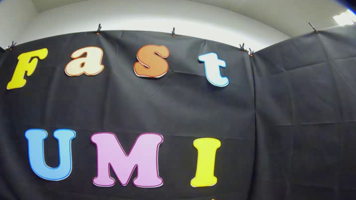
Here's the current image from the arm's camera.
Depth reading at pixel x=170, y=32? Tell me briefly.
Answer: Around 1.065 m.
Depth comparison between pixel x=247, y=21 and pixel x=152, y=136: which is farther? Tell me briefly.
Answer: It's pixel x=247, y=21.
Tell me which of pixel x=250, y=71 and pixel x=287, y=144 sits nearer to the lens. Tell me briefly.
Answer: Pixel x=287, y=144 sits closer.
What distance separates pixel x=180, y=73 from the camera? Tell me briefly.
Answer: Roughly 0.925 m from the viewpoint.
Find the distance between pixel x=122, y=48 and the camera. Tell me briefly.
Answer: Around 0.895 m.
